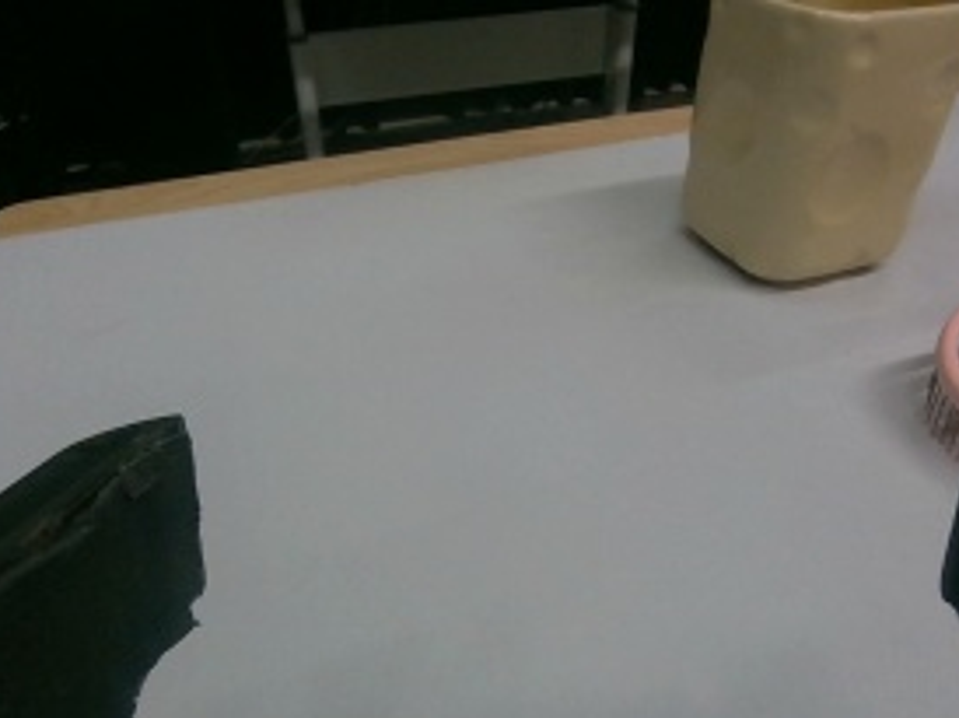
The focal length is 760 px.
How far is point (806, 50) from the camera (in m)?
0.27
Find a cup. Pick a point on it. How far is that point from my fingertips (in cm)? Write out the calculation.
Where the fingertips would meet: at (565, 472), depth ≈ 11.4 cm
Cup: at (831, 75), depth ≈ 27.5 cm
Forward = object depth - fingertip depth = 27.5 - 11.4 = 16.1 cm
Right of the fingertips ≈ 11.1 cm
Down from the fingertips ≈ -13.3 cm
Straight-line distance = sqrt(forward^2 + right^2 + down^2) = sqrt(16.1^2 + 11.1^2 + (-13.3)^2) = 23.6 cm
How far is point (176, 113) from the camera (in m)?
1.57
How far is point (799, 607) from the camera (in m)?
0.21
